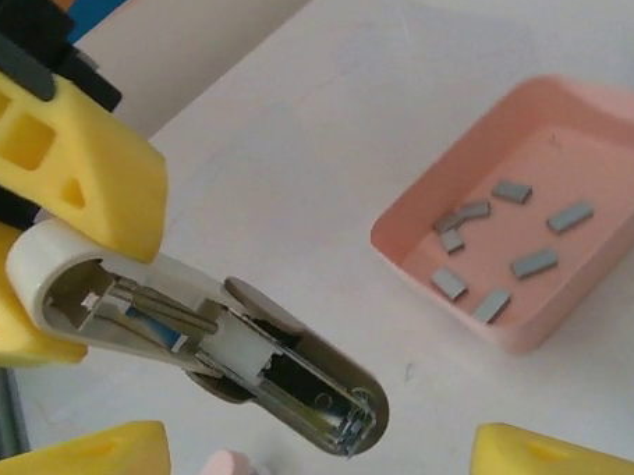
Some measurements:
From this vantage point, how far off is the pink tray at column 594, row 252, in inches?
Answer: 11.4 in.
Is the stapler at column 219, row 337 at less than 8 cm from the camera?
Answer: No.
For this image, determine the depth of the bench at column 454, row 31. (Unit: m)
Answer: 0.557 m.
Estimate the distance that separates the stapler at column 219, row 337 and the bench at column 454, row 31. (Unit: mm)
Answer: 505 mm.
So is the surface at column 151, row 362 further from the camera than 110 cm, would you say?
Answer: No.
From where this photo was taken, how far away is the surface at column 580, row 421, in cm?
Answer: 28.2 cm.
